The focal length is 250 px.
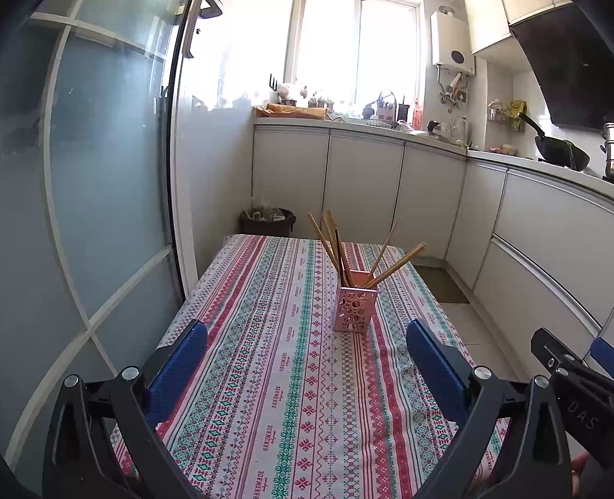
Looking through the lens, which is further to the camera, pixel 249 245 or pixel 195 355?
pixel 249 245

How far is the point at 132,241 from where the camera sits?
1.065ft

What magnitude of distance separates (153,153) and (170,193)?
8.4 cm

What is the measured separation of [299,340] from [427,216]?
3.864 ft

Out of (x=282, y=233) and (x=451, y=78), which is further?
(x=451, y=78)

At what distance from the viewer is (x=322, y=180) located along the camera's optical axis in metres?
1.271

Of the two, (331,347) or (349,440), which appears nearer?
(349,440)

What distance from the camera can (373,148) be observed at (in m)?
1.178

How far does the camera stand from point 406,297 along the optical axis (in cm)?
57.6

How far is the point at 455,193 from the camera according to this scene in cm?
121.7

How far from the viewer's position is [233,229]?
3.615 ft

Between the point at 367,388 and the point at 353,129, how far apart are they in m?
1.173

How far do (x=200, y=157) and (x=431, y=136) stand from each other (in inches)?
50.27

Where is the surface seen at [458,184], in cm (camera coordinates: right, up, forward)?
(87.3, 38.1, 119.2)

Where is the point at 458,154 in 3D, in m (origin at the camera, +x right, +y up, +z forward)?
(0.858, 0.546, 1.125)

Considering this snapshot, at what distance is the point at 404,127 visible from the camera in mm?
1468

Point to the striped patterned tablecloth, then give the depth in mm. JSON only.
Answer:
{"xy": [269, 372], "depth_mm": 351}

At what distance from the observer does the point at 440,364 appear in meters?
0.073
